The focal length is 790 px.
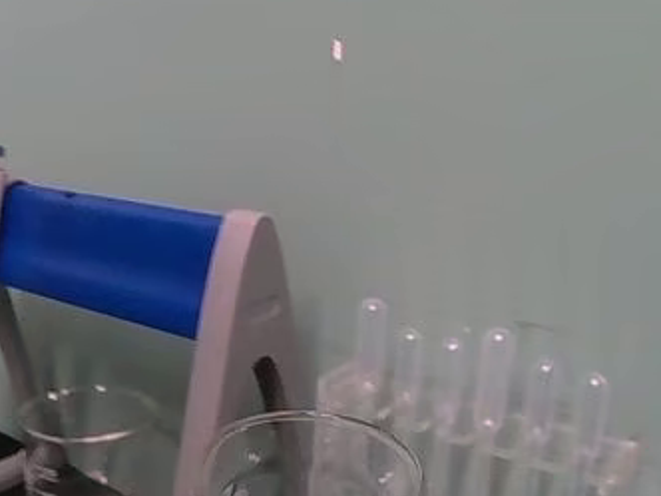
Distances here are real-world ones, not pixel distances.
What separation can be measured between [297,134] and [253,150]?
0.036 metres

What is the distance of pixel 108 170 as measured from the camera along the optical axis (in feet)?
1.936

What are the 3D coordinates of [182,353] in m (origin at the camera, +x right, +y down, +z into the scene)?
(-0.111, 0.079, 0.577)

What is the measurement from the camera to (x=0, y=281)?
0.506 meters

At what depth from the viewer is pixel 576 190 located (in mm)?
403

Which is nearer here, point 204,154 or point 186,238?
point 186,238

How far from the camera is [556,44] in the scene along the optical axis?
1.301ft

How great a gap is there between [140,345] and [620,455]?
365 mm

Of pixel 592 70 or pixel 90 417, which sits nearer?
pixel 592 70

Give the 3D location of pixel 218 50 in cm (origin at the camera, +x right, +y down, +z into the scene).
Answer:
(-7.4, -12.8, 51.2)

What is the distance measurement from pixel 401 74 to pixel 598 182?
122 mm

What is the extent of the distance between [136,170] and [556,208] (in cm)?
30.7

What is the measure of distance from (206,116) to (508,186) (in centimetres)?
21.4

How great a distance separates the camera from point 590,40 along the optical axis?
0.388 metres

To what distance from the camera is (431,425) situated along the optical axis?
39.8cm

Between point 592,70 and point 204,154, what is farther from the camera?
point 204,154

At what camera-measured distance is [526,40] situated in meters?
0.404

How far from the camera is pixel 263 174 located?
1.673 ft

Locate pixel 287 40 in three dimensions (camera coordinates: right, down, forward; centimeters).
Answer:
(-2.7, -12.5, 48.2)

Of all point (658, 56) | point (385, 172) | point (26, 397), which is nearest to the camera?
point (658, 56)

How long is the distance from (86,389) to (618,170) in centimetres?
39.0

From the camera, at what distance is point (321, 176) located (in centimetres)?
48.6

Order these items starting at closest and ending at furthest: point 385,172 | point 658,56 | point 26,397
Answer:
point 658,56
point 385,172
point 26,397
